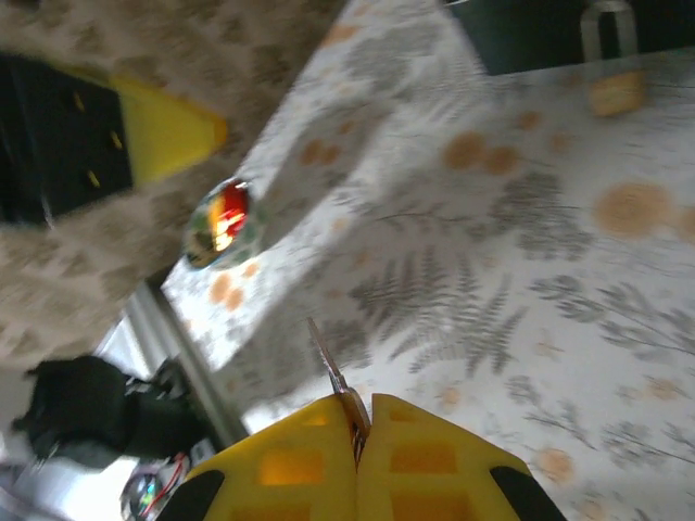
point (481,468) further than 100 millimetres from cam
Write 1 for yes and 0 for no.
0
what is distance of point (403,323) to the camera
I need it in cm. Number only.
33.8
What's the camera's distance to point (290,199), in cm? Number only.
51.4
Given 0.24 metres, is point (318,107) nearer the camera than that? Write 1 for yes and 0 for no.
0
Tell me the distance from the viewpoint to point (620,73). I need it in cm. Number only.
30.9
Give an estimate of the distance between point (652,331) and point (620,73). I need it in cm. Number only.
19.6
